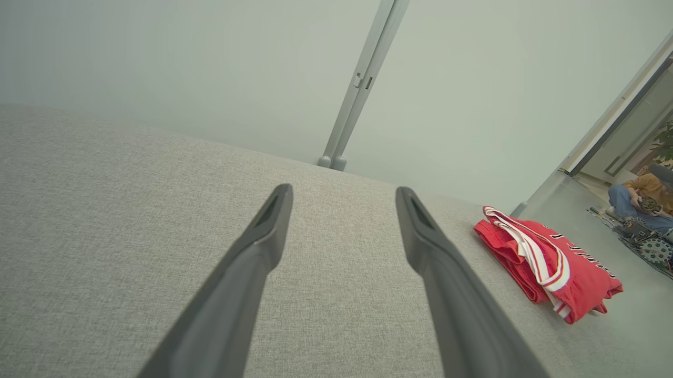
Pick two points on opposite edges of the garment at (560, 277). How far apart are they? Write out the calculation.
Physical size ≈ 22.8 cm
Endpoints: (479, 221), (606, 309)
Apparent size = √((606 − 479)² + (309 − 221)²) = 155 px
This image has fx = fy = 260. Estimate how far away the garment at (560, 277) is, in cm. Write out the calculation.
Distance from the camera = focal length × physical size ÷ apparent size = 260 × 22.8 ÷ 155 = 38.2 cm
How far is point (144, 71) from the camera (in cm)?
56.2
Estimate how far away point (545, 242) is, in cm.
39.8
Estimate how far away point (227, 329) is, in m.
0.055
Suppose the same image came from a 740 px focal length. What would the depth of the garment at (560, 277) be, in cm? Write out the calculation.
Distance from the camera = focal length × physical size ÷ apparent size = 740 × 22.8 ÷ 155 = 108.9 cm
